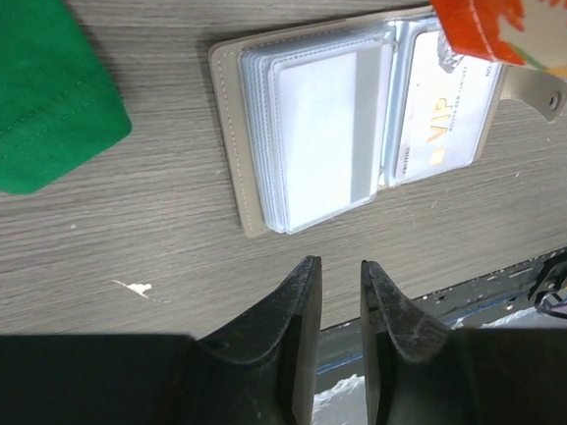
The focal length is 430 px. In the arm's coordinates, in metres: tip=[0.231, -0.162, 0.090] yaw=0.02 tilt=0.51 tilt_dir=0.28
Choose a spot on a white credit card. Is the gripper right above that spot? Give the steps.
White credit card: pixel (451, 87)
Spot straight below the gripper: (273, 168)
Offset right in the image ≈ 0.098 m
Offset up in the image ≈ 0.014 m
Image right, in the arm's axes = (cos(yaw), sin(yaw)) = (cos(0.02), sin(0.02)) = (1.000, 0.020)
Image up, in the arm's axes = (-sin(yaw), cos(yaw)) = (-0.020, 1.000)
Move = offset right × image right + offset up × image up = 0.098 × (1.000, 0.020) + 0.014 × (-0.020, 1.000) = (0.098, 0.016) m
Target = tip + move = (0.231, -0.162) + (0.098, 0.016) = (0.329, -0.146) m
Distance to move = √(0.098² + 0.016²) = 0.099 m
Lined up (within 0.02 m)? 0.099 ≥ 0.02, so no
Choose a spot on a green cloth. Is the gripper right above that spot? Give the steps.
Green cloth: pixel (26, 105)
Spot straight below the gripper: (273, 168)
Offset right in the image ≈ -0.076 m
Offset up in the image ≈ 0.050 m
Image right, in the arm's axes = (cos(yaw), sin(yaw)) = (cos(0.02), sin(0.02)) = (1.000, 0.020)
Image up, in the arm's axes = (-sin(yaw), cos(yaw)) = (-0.020, 1.000)
Move = offset right × image right + offset up × image up = -0.076 × (1.000, 0.020) + 0.050 × (-0.020, 1.000) = (-0.077, 0.048) m
Target = tip + move = (0.231, -0.162) + (-0.077, 0.048) = (0.154, -0.114) m
Distance to move = √((-0.077)² + 0.048²) = 0.091 m
Lined up (within 0.02 m)? 0.091 ≥ 0.02, so no
